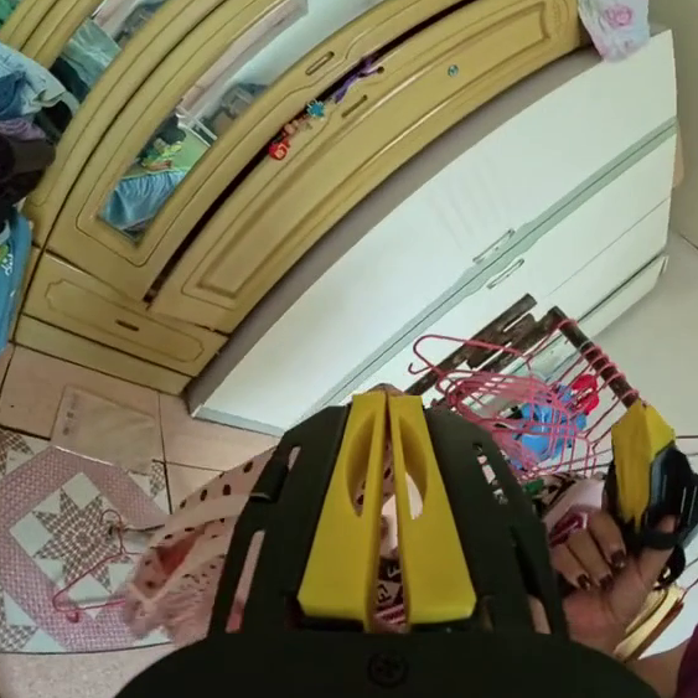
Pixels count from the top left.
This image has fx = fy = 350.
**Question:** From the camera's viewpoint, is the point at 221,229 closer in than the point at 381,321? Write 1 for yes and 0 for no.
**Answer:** 1

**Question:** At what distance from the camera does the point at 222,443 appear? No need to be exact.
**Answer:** Somewhere near 2.1 meters.

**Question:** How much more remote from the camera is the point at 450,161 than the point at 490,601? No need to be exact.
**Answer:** Just about 1.5 meters.

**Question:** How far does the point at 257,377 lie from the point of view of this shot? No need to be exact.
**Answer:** I'd say 2.0 meters.

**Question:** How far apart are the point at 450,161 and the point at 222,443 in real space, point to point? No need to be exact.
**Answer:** Just about 2.0 meters.

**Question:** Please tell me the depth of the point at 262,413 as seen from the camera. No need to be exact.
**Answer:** It's about 2.2 meters away.

